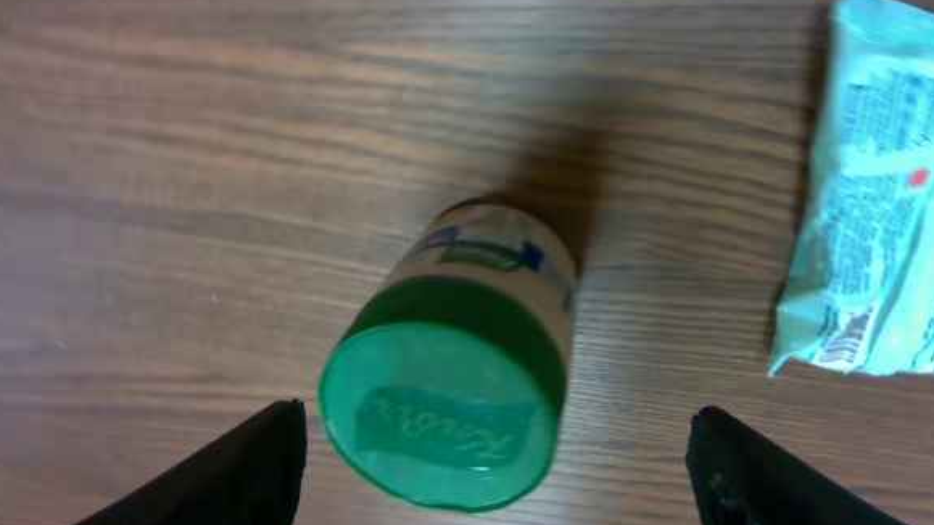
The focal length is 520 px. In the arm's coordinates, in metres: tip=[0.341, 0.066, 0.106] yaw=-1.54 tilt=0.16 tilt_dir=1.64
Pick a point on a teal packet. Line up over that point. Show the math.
Teal packet: pixel (900, 298)
Going straight down, the gripper lands at: (540, 256)
Error right in the picture ≈ 0.111 m
Error up in the picture ≈ -0.011 m
Picture right, in the arm's axes = (cos(yaw), sin(yaw)) = (cos(-1.54), sin(-1.54)) = (0.031, -1.000)
Picture up, in the arm's axes = (-sin(yaw), cos(yaw)) = (1.000, 0.031)
Move = error right × picture right + error up × picture up = 0.111 × (0.031, -1.000) + (-0.011) × (1.000, 0.031) = (-0.008, -0.111) m
Goal = tip + move = (0.341, 0.066) + (-0.008, -0.111) = (0.333, -0.045) m
Distance to move = √((-0.008)² + (-0.111)²) = 0.111 m
Lined up to begin with (within 0.02 m)? 0.111 ≥ 0.02, so no
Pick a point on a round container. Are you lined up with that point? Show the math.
Round container: pixel (443, 384)
Going straight down, the gripper lands at: (540, 256)
Error right in the picture ≈ -0.020 m
Error up in the picture ≈ -0.016 m
Picture right, in the arm's axes = (cos(yaw), sin(yaw)) = (cos(-1.54), sin(-1.54)) = (0.031, -1.000)
Picture up, in the arm's axes = (-sin(yaw), cos(yaw)) = (1.000, 0.031)
Move = error right × picture right + error up × picture up = -0.020 × (0.031, -1.000) + (-0.016) × (1.000, 0.031) = (-0.017, 0.020) m
Goal = tip + move = (0.341, 0.066) + (-0.017, 0.020) = (0.324, 0.086) m
Distance to move = √((-0.017)² + 0.020²) = 0.026 m
Lined up (within 0.02 m)? 0.026 ≥ 0.02, so no
